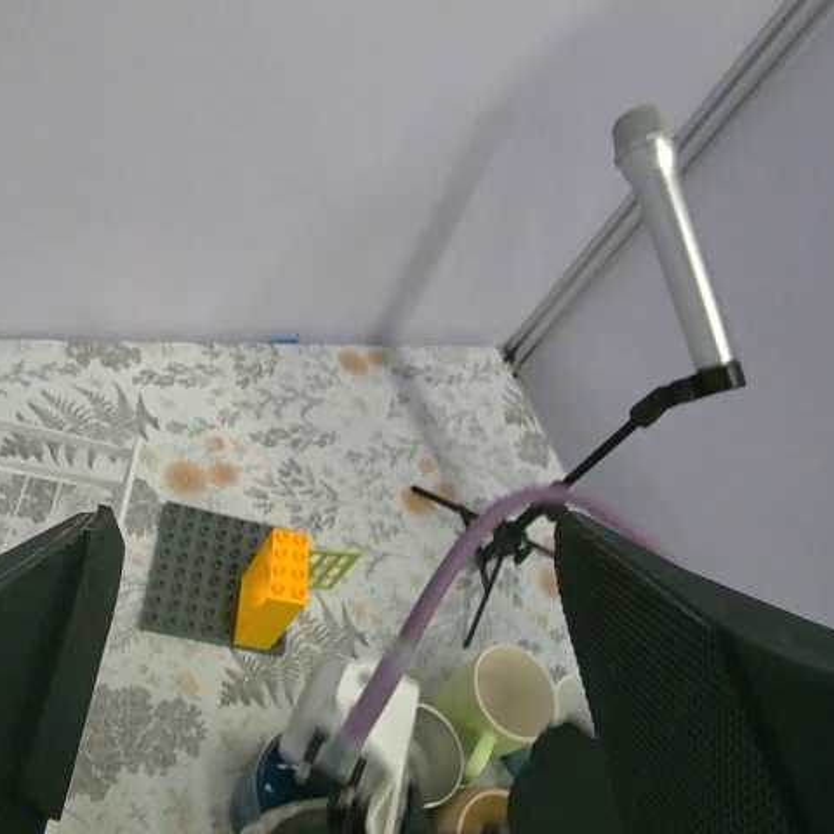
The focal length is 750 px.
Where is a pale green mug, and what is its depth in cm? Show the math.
Pixel: (499, 695)
Edges: (457, 730), (547, 671)
Apparent size = sqrt((547 - 457)^2 + (730 - 671)^2) = 108 px
Real size ≈ 9.4 cm
Depth = focal length * real size / apparent size = 750 * 9.4 / 108 = 65.3 cm
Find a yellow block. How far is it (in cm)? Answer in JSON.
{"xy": [271, 586], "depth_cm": 58.7}
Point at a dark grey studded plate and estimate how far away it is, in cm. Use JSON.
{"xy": [197, 565], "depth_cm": 68.2}
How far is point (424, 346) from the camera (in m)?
1.02
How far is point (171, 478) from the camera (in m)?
0.73
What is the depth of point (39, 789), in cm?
10.9
